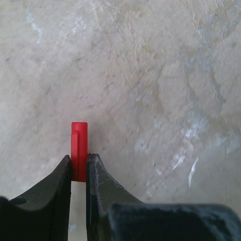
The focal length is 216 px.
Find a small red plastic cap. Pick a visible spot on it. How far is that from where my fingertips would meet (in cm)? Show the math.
Where the fingertips would meet: at (83, 157), depth ≈ 14.8 cm
Small red plastic cap: at (79, 141), depth ≈ 13.8 cm
Ahead = object depth − fingertip depth = 13.8 − 14.8 = -1.0 cm
Right of the fingertips ≈ -0.2 cm
Down from the fingertips ≈ -1.2 cm
Distance = √(ahead² + right² + down²) = √((-1.0)² + (-0.2)² + (-1.2)²) = 1.6 cm
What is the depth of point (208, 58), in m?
0.162
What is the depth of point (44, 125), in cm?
16.6
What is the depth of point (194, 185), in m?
0.160
